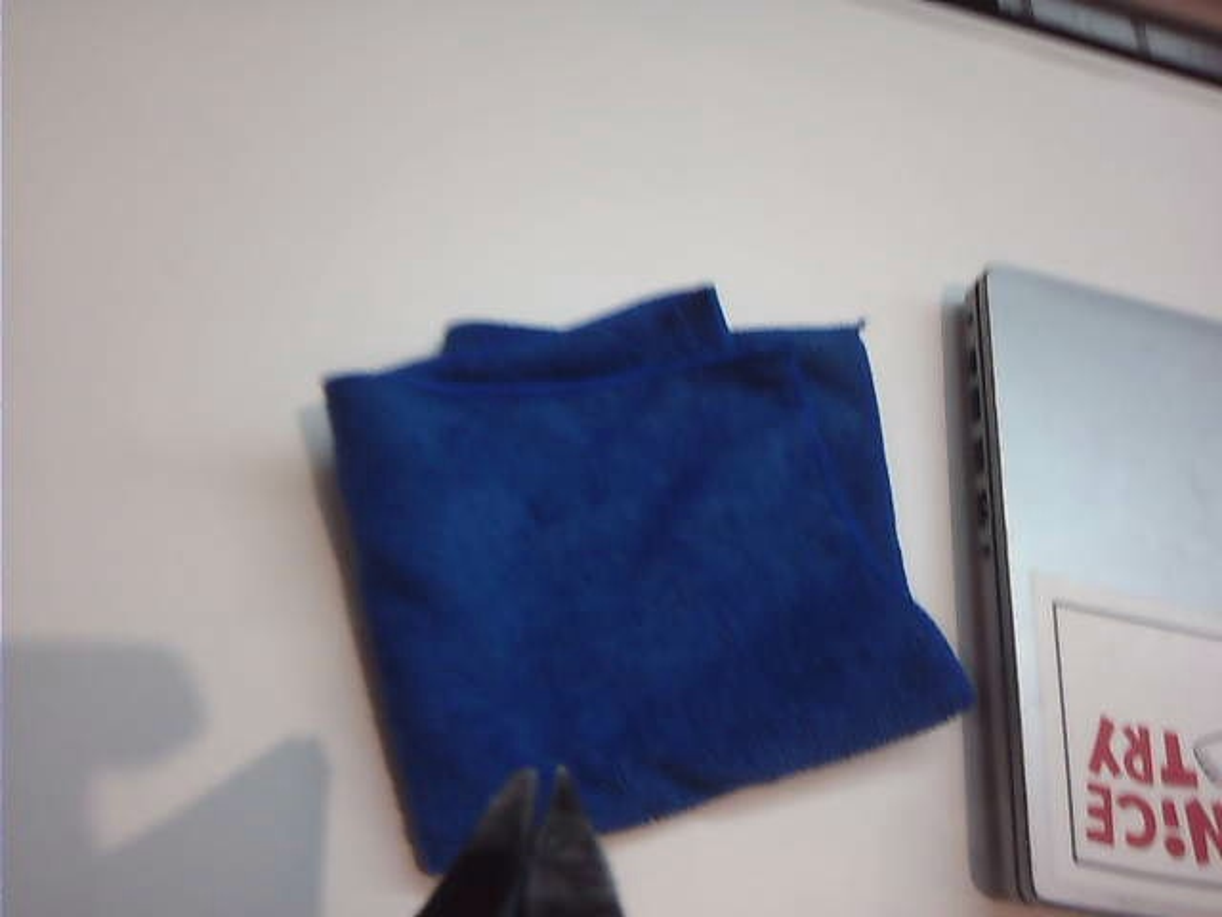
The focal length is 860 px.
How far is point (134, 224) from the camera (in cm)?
29.3
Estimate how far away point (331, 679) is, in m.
0.235
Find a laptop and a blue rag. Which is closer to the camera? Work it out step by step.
Laptop: at (1093, 386), depth: about 32.4 cm
Blue rag: at (621, 516), depth: about 26.4 cm
Comparison: 26.4 < 32.4
Closer: blue rag
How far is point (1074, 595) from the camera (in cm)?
27.8
